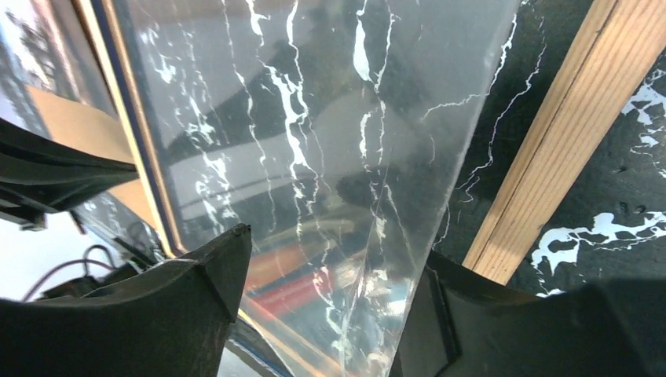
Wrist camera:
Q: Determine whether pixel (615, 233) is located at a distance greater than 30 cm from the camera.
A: no
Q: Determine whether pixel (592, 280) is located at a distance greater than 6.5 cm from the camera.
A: yes
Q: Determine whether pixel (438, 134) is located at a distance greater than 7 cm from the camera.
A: yes
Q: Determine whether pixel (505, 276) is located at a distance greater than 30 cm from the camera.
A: no
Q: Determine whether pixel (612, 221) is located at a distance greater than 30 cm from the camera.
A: no
